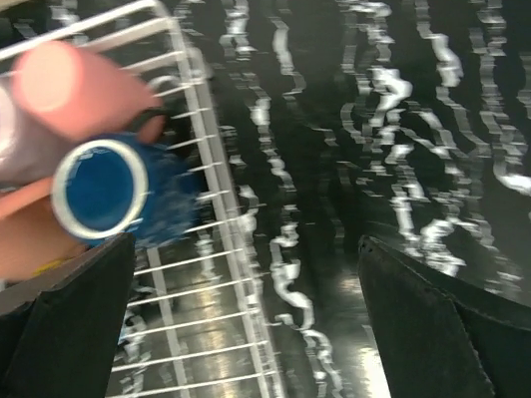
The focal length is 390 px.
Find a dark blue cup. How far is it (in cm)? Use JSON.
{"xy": [119, 185], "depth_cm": 27.2}
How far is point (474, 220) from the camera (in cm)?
34.0
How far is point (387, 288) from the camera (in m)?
0.118
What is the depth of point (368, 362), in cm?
34.8
